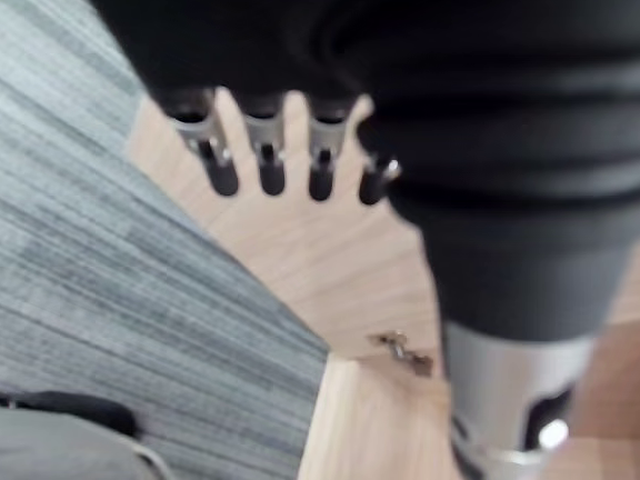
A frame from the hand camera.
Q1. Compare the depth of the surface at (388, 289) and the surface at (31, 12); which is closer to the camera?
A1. surface at (388, 289)

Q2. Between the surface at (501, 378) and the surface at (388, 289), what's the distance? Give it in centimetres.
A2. 29.9

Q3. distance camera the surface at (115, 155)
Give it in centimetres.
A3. 46.2

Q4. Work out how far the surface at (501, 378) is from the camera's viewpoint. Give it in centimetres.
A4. 6.2

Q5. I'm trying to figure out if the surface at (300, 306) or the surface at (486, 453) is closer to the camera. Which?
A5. surface at (486, 453)

